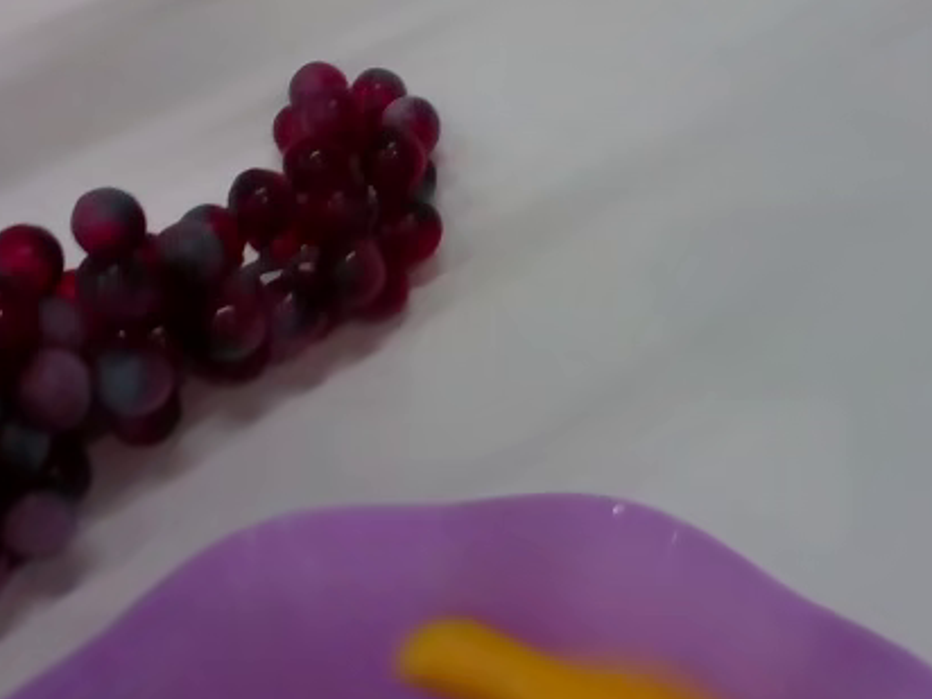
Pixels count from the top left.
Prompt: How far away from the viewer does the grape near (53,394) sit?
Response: approximately 12 in

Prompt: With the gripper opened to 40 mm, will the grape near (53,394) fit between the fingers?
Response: yes

